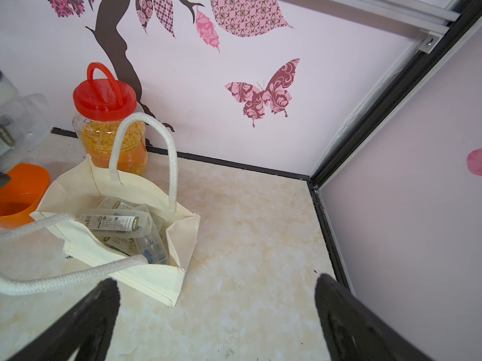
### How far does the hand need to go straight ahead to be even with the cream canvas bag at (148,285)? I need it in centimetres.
17.5 centimetres.

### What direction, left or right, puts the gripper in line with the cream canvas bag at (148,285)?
Left.

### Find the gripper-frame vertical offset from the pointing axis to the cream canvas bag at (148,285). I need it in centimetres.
Down: 23.5 centimetres.

